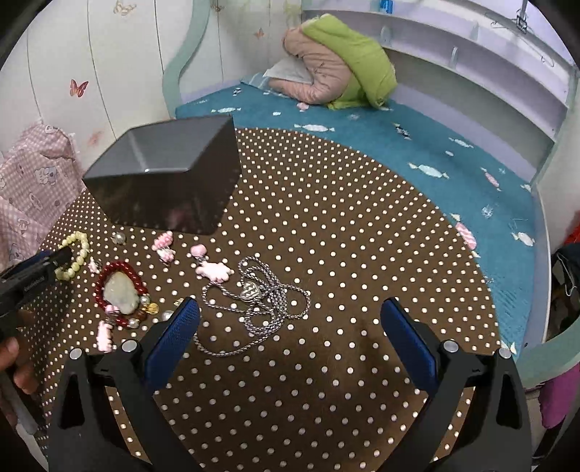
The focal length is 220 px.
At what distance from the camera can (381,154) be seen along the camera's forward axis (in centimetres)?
75.6

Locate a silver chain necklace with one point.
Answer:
[257, 301]

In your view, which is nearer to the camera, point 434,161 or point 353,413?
point 353,413

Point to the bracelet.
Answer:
(74,254)

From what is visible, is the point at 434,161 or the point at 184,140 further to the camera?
the point at 434,161

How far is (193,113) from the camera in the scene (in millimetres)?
1017

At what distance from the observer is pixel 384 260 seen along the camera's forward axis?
0.545ft

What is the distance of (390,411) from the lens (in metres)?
0.098

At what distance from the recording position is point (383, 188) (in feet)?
0.715

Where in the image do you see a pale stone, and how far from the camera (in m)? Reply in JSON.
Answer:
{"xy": [121, 291], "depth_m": 0.141}

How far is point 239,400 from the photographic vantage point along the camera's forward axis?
0.108 m

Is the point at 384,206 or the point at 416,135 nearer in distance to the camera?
the point at 384,206

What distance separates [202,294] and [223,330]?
0.032 meters

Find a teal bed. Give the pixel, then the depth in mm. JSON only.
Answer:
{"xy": [399, 138], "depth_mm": 848}

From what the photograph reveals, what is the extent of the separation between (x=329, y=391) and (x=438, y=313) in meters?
0.099

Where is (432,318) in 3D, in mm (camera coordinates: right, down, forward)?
(106, 61, 133)

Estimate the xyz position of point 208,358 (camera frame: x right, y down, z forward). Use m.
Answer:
(-0.053, 0.080, 0.124)

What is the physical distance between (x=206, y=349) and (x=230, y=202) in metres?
0.134

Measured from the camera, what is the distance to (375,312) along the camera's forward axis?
142 millimetres

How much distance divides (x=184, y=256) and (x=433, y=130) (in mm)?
1324

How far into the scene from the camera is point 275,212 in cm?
19.9
